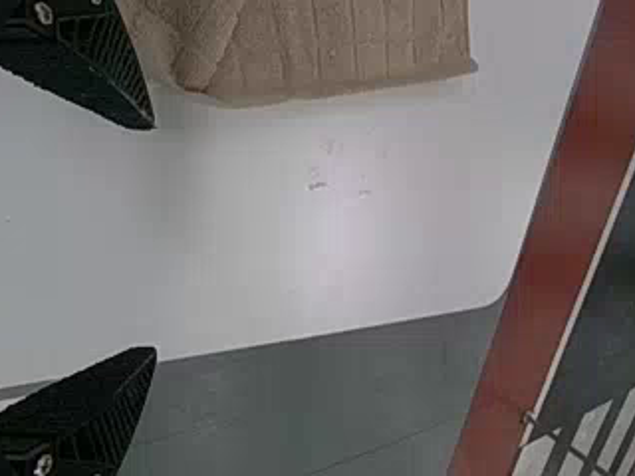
The point at (20, 125) appears at a camera distance of 225 mm.
The vector from the point at (393, 82) to the point at (50, 211) has a length of 248 mm.
Seen from the camera, the point at (393, 82) lies at a depth of 328 mm.
